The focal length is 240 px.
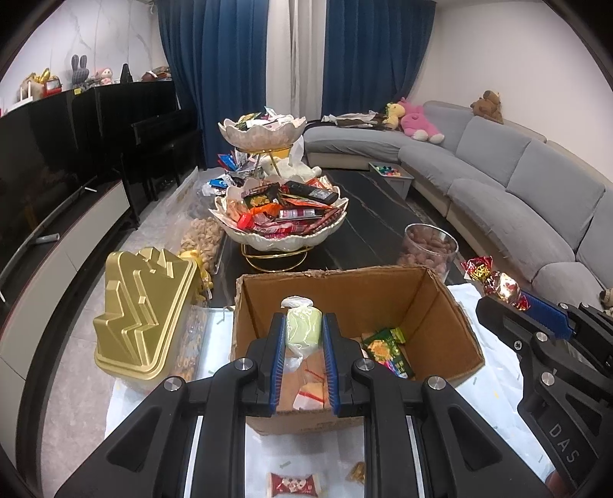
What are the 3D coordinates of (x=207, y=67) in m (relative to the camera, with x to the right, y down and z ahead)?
(-0.973, -1.943, 1.631)

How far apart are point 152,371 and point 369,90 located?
2.837 meters

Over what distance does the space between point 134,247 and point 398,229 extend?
1.484m

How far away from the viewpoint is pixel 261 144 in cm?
42.9

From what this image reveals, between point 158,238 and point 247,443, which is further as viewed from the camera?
point 158,238

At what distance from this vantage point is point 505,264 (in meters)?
0.752

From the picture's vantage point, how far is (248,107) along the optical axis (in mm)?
1964

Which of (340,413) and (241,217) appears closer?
(340,413)

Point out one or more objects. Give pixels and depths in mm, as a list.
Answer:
- open cardboard box [345, 299]: 289 mm
- pale green wrapped snack [303, 331]: 116 mm
- green packet [387, 347]: 306 mm

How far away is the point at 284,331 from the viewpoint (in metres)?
0.114

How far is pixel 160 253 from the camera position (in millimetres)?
297

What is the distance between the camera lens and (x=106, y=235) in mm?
1048

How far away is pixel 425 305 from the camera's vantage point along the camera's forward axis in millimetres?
280

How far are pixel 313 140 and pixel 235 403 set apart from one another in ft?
6.121

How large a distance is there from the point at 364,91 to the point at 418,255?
100.65 inches

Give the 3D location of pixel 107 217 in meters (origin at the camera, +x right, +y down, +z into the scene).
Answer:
(-1.182, -0.259, 1.035)

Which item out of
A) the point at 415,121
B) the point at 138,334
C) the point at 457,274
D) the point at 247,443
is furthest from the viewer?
the point at 415,121

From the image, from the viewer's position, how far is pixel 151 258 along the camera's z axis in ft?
0.922
